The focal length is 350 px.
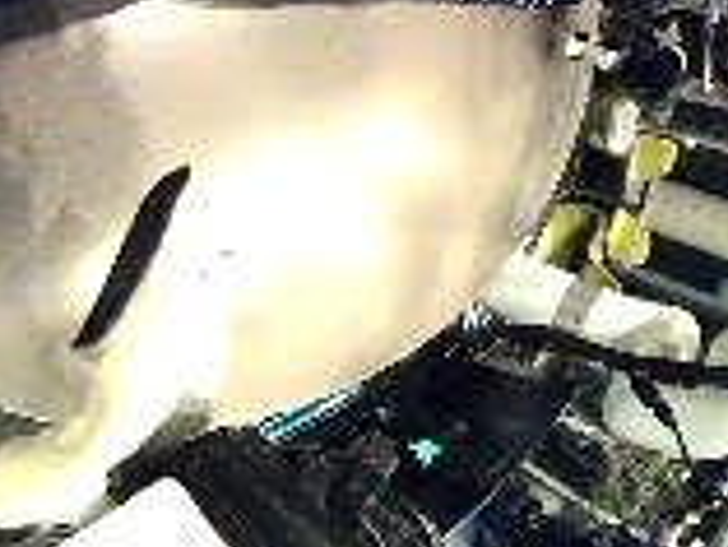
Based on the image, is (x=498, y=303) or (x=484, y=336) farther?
(x=484, y=336)

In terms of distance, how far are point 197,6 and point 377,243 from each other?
180 millimetres

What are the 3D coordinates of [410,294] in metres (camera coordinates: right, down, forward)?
(0.038, 0.018, 0.300)

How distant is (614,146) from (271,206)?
4098 mm

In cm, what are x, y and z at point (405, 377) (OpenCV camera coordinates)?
(6.0, 14.7, 51.3)

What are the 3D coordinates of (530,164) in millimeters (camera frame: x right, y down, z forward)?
(184, -105, 358)

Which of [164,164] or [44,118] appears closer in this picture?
[44,118]

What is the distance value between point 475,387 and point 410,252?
370 mm

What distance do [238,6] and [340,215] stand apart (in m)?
0.129

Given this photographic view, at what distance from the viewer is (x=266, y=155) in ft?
0.516

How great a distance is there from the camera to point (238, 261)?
0.582 ft

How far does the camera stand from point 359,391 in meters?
0.456

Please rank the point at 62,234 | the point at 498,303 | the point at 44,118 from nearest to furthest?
1. the point at 44,118
2. the point at 62,234
3. the point at 498,303

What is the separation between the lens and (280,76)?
0.461 ft

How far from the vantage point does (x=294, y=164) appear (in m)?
0.170

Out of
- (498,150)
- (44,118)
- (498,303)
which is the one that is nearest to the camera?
(44,118)

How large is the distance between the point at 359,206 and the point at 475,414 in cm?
41.1

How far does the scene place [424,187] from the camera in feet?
0.815

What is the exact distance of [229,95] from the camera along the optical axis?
0.130 meters

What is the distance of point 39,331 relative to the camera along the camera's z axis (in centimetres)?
12.6

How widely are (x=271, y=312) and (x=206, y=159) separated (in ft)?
0.337

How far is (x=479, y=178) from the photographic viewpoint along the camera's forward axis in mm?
295

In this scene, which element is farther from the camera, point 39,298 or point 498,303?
point 498,303
